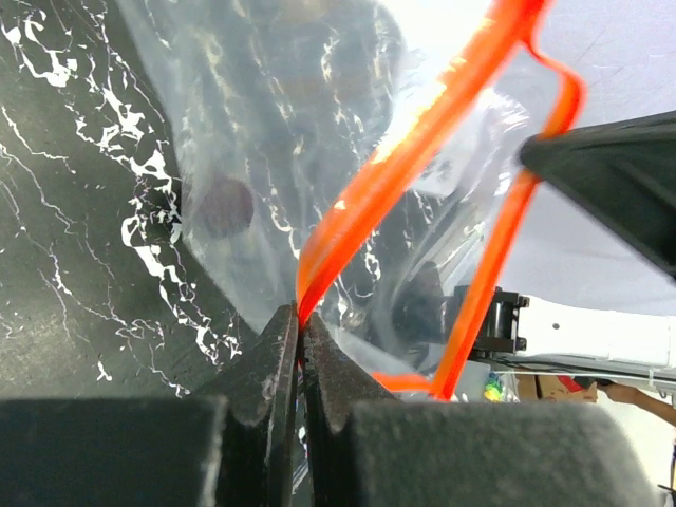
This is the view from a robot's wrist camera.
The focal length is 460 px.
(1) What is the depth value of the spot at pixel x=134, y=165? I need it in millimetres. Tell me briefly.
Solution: Estimated at 314mm.
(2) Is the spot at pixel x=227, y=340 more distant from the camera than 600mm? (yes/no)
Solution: No.
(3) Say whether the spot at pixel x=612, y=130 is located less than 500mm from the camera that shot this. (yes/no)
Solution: Yes.
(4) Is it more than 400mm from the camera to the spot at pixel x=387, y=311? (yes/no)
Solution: Yes.
